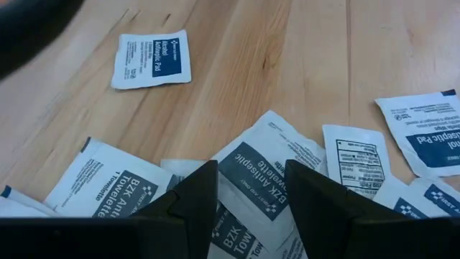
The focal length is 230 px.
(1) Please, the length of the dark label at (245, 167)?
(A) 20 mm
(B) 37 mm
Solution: B
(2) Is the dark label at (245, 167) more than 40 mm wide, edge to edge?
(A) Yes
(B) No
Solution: B
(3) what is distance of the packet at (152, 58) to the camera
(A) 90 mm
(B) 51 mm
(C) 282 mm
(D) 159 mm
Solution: D
